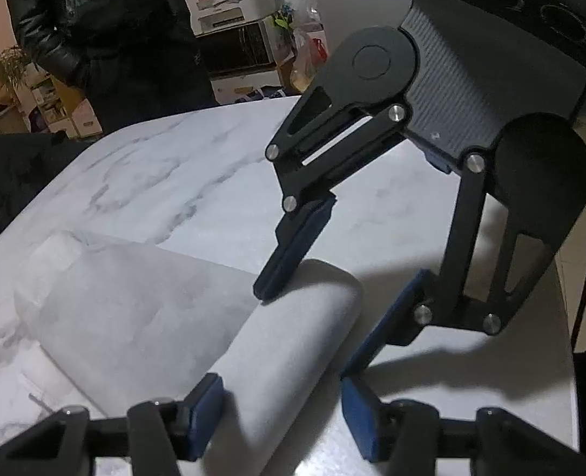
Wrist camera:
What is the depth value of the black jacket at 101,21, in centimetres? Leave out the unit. 95.5
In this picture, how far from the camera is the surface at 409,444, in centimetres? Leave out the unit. 7.8
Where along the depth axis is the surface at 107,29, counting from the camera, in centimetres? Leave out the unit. 97.4
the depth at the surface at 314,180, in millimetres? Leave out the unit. 169
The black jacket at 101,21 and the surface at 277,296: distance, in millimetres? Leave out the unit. 1161
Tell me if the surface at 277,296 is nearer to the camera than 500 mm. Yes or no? Yes.
